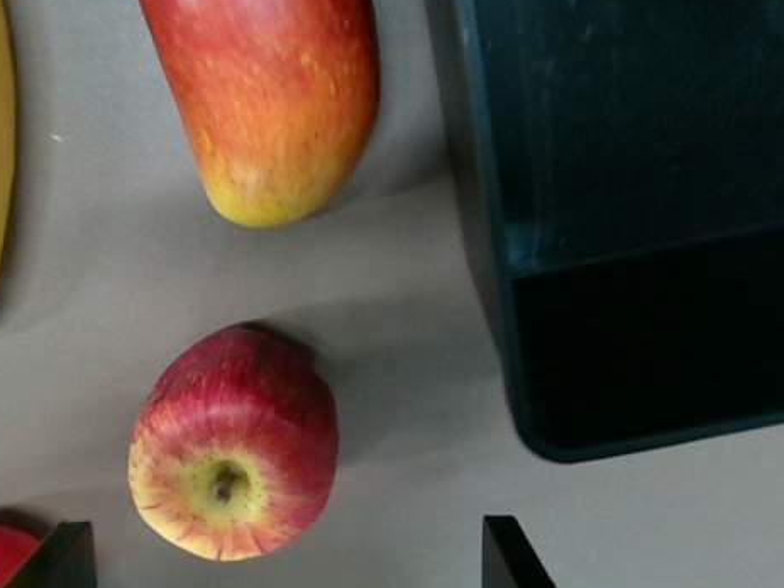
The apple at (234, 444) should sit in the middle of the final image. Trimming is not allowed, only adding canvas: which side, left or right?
left

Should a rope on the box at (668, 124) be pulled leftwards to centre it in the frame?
yes

